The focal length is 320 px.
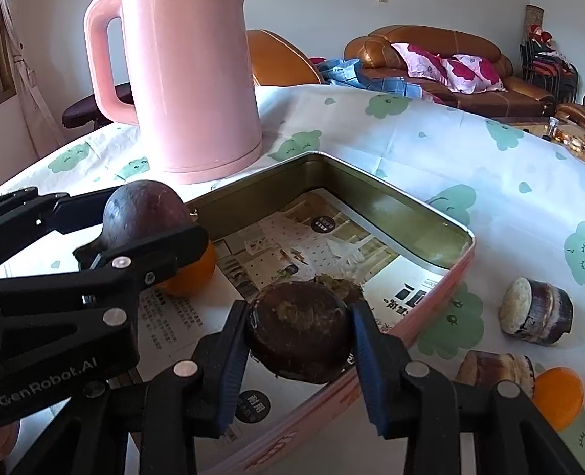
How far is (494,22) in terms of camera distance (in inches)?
95.63

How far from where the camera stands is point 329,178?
0.842ft

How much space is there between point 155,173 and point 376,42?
2.451 metres

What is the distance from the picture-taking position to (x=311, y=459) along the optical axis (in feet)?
0.395

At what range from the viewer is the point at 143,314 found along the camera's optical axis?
185 mm

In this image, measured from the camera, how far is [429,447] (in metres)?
0.049

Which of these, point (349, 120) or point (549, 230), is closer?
point (549, 230)

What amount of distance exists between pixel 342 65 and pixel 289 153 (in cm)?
112.6

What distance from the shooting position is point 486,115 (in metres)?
1.962

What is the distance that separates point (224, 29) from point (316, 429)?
12.49 inches

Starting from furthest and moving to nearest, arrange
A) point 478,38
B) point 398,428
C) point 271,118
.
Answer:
point 478,38, point 271,118, point 398,428

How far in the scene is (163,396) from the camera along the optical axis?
0.065 metres

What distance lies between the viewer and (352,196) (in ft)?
0.801

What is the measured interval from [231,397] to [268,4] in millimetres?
2579

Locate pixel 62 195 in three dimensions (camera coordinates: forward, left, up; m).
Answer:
(0.131, 0.121, 0.021)

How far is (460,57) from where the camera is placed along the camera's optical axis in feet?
7.168

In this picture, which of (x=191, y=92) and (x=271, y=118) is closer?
(x=191, y=92)

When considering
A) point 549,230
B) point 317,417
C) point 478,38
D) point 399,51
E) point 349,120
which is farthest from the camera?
point 478,38

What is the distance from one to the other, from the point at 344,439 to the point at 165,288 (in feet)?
0.426

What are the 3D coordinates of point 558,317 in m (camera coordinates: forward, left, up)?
(0.130, -0.156, -0.049)

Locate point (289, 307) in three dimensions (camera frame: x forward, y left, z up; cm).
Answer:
(10.7, 0.1, -2.4)

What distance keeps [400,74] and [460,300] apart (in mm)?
2218

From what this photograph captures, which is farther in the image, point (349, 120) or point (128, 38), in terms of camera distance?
point (349, 120)
